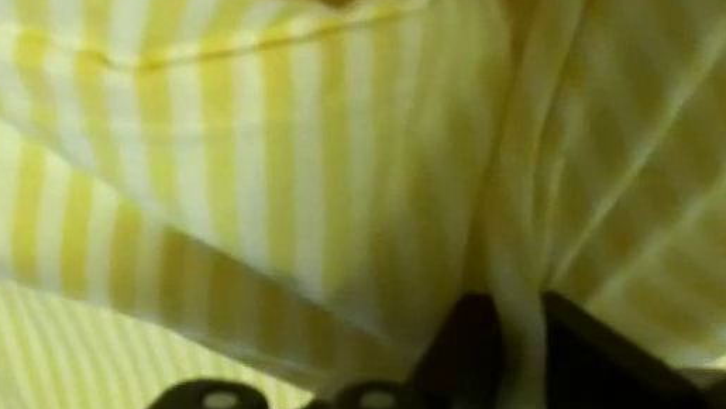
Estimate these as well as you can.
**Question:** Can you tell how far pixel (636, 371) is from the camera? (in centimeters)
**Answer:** Around 13.3 centimetres.

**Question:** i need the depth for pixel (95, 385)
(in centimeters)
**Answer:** Around 38.0 centimetres.

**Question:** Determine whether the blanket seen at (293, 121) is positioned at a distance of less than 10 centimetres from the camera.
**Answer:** No.

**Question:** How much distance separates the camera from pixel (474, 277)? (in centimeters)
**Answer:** Around 17.7 centimetres.

